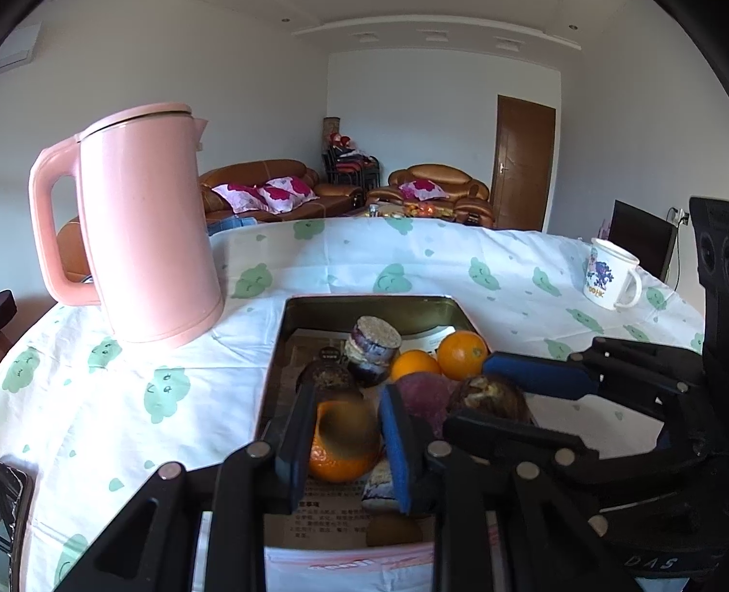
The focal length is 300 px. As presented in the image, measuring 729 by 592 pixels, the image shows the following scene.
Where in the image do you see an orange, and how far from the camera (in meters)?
[339, 465], 0.126 meters

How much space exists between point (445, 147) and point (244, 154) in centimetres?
269.4

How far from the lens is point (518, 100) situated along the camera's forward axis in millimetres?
3073

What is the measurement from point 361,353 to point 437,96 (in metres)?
4.48

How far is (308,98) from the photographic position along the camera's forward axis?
352.4cm

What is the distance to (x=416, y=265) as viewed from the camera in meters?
0.39

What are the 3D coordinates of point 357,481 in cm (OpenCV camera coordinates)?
(-0.2, 10.4, 14.2)

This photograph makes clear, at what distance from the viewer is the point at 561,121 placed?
292.3 centimetres

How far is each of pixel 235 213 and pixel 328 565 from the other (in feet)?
7.65

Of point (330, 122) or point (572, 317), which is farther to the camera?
point (330, 122)

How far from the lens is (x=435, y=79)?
10.920 feet

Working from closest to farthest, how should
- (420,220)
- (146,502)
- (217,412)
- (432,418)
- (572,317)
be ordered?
1. (146,502)
2. (432,418)
3. (217,412)
4. (572,317)
5. (420,220)

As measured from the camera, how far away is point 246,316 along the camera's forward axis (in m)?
0.29

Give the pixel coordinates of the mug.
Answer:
(609, 274)

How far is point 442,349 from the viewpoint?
0.20 m

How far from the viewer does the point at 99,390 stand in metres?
0.17

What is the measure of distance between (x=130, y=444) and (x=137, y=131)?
0.788 feet

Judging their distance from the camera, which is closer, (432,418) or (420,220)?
(432,418)

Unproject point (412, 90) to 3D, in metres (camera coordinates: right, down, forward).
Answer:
(0.735, -2.998, 3.503)
